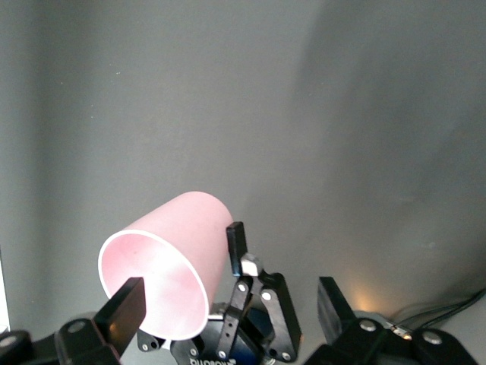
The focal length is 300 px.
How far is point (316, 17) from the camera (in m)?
0.448
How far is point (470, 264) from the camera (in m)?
0.674
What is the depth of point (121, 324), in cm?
12.5
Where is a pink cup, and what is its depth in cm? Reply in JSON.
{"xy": [175, 247], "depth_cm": 20.3}
